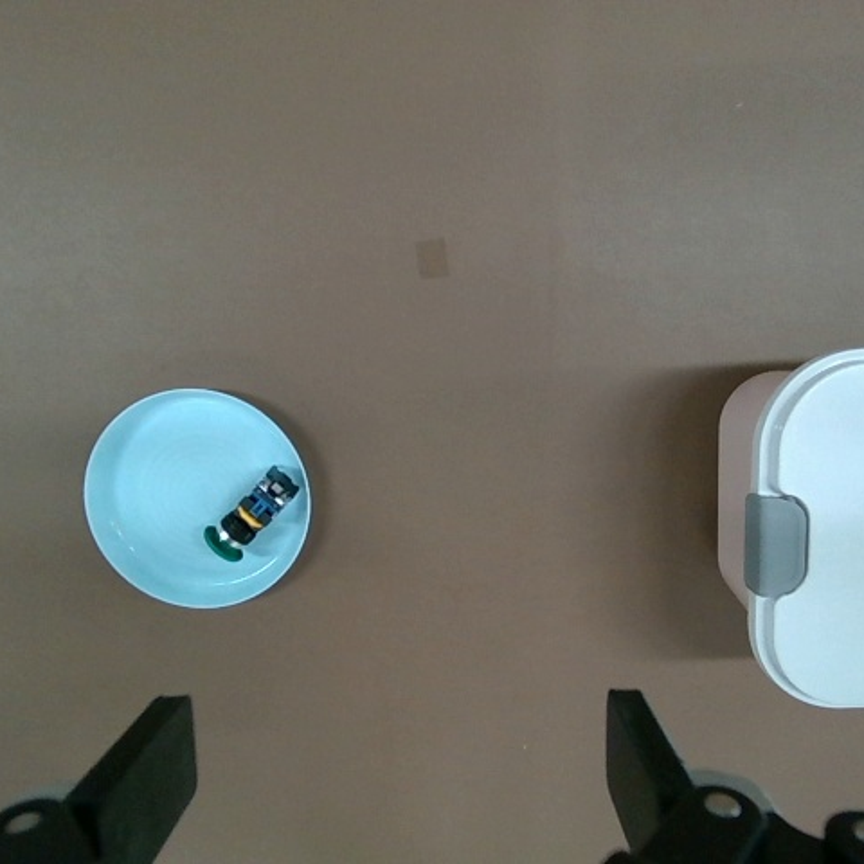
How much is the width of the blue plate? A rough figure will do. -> 7 inches.
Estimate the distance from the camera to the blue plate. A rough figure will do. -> 23 inches.
